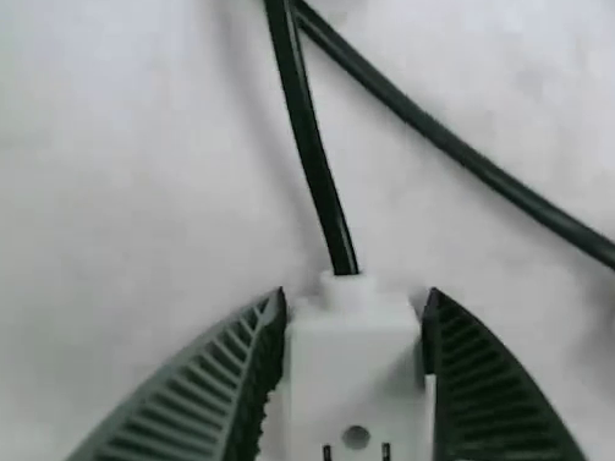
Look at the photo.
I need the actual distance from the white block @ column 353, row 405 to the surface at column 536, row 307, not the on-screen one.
Looks like 4.6 centimetres.
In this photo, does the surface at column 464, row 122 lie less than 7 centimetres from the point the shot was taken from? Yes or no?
No
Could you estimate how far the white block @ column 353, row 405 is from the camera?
11.6 centimetres from the camera.
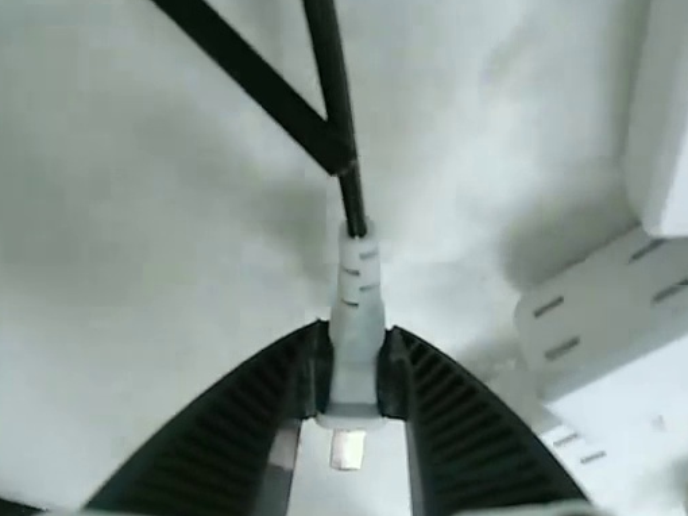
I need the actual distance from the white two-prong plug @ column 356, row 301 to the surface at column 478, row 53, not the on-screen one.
Looks like 5.1 centimetres.
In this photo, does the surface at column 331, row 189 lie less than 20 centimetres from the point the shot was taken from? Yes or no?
Yes
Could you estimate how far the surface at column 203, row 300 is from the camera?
15.7 centimetres from the camera.
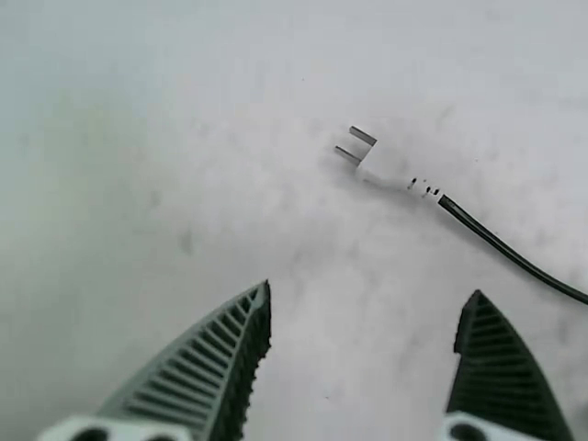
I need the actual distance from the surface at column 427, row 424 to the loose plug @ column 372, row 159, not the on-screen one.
Looks like 10.2 centimetres.
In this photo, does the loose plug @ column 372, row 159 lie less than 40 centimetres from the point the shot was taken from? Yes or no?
Yes
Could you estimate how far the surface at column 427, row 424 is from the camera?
15.5 centimetres from the camera.
